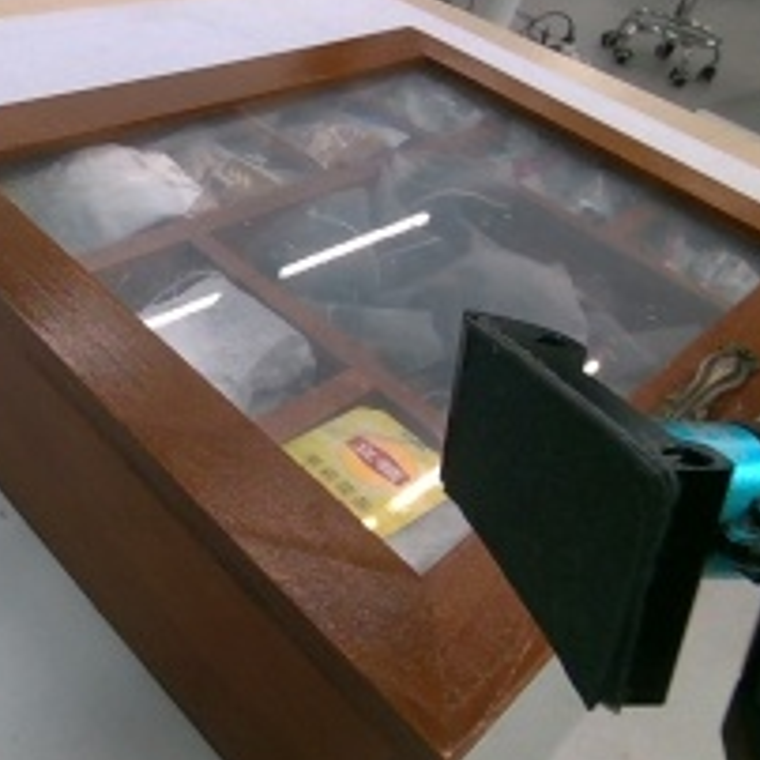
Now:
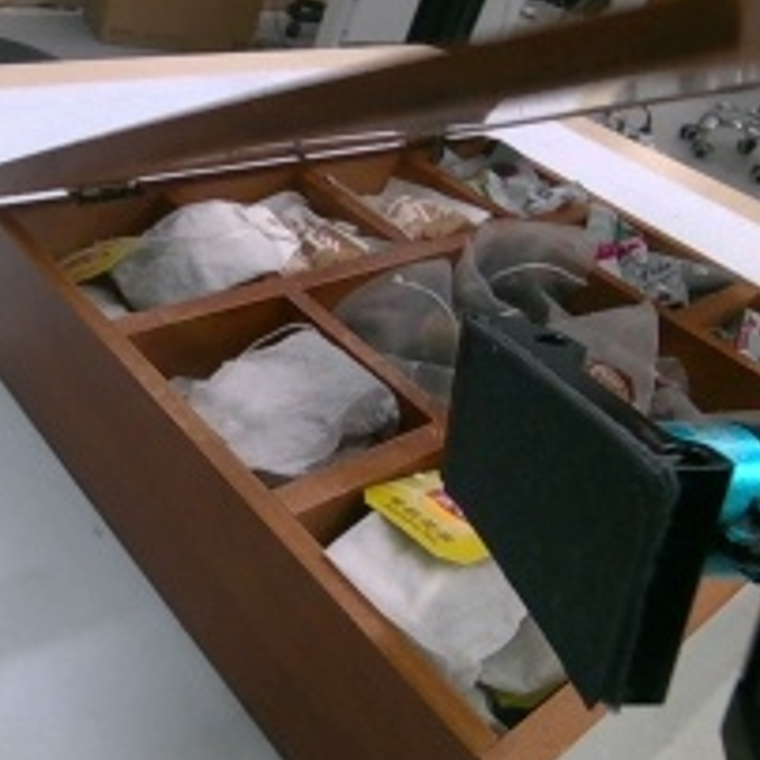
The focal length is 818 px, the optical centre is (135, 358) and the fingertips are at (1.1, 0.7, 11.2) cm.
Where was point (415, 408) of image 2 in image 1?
[332, 354]
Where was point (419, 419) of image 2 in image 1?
[337, 366]
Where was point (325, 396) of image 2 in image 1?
[233, 349]
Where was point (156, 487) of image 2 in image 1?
[57, 463]
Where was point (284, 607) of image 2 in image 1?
[197, 587]
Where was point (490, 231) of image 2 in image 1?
[408, 155]
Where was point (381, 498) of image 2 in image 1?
[300, 456]
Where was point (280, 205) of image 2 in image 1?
[184, 142]
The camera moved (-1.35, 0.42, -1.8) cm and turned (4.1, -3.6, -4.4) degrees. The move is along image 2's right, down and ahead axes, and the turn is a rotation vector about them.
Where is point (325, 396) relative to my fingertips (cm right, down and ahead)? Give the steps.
Match in image 1: (233, 349)
Lens distortion: small
Without the rotation = (233, 349) rotated by (-4.1, 3.6, 4.4) degrees = (284, 417)
Parallax in x = 284 - 325 = -41 px
Pixels from centre = 284 - 135 = 149 px
Depth = (focal length × move right - pixels from centre × move ahead) / parallax = (818 × (-1.35) - 149 × (-1.8)) / (-41) = (-1104.3 - (-268.2)) / (-41) = -836.1 / (-41) = 20.4 cm
Right of the camera = (x - centre x) × depth / focal length = (325 - 135) × 20.4 / 818 = 4.7 cm
Down from the camera = (y - centre y) × depth / focal length = (396 - 358) × 20.4 / 818 = 0.9 cm
Offset = (right, down, depth) - fingertips = (4.7, 0.9, 20.4) - (1.1, 0.7, 11.2) = (3.6, 0.2, 9.2) cm
Would closing now pinch that exact spot? no
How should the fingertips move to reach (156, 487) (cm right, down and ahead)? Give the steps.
Match in image 1: (57, 463)
Lens distortion: small
Without the rotation = (57, 463) rotated by (-4.1, 3.6, 4.4) degrees = (98, 518)
Parallax in x = 98 - 156 = -58 px
Pixels from centre = 98 - 135 = -37 px
Depth = (focal length × move right - pixels from centre × move ahead) / parallax = (818 × (-1.35) - (-37) × (-1.8)) / (-58) = (-1104.3 - 66.6) / (-58) = -1170.9 / (-58) = 20.2 cm
Right of the camera = (x - centre x) × depth / focal length = (156 - 135) × 20.2 / 818 = 0.5 cm
Down from the camera = (y - centre y) × depth / focal length = (487 - 358) × 20.2 / 818 = 3.2 cm
Offset = (right, down, depth) - fingertips = (0.5, 3.2, 20.2) - (1.1, 0.7, 11.2) = (-0.6, 2.5, 9.0) cm
Would closing now pinch that exact spot? no
